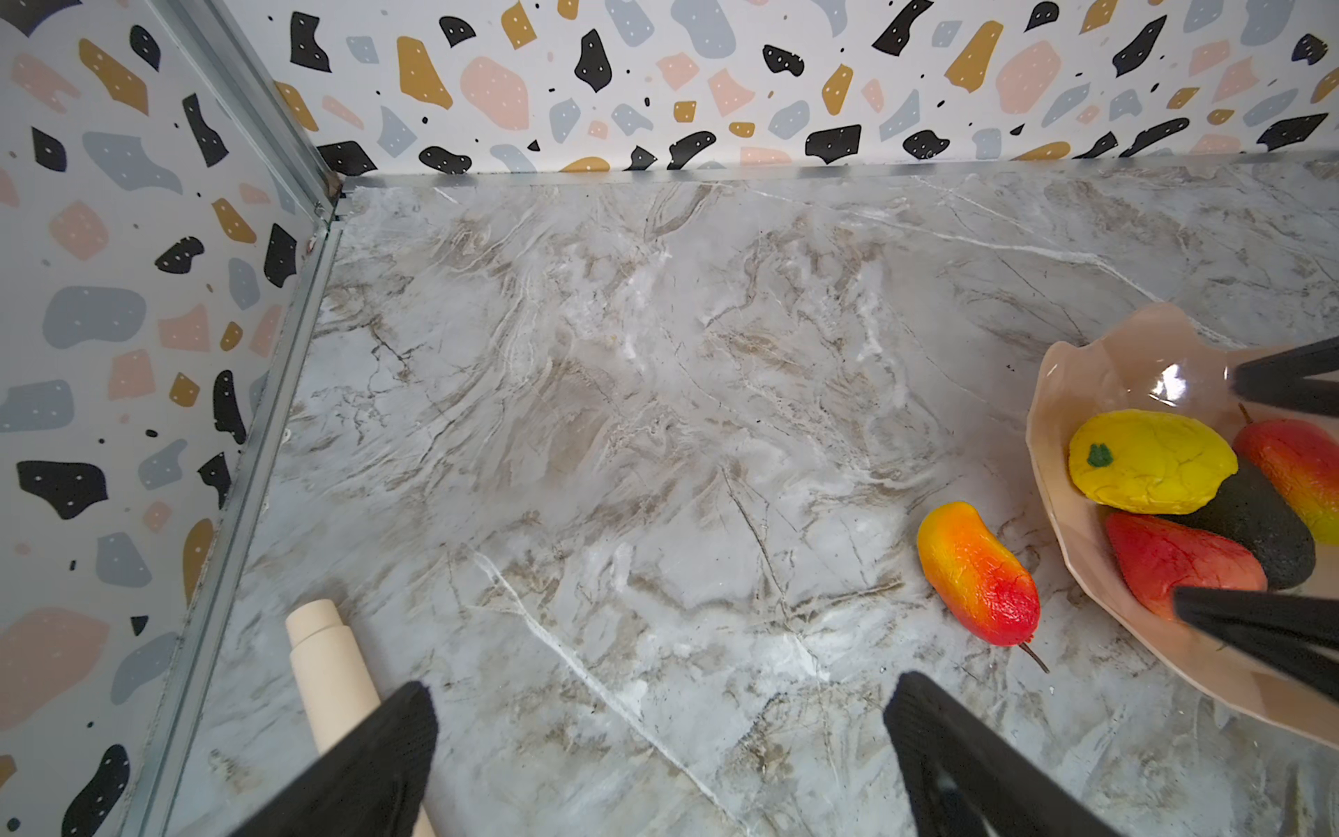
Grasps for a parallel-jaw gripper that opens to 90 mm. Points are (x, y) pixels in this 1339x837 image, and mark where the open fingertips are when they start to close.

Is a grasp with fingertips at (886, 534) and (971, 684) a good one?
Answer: No

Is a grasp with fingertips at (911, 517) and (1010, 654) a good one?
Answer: Yes

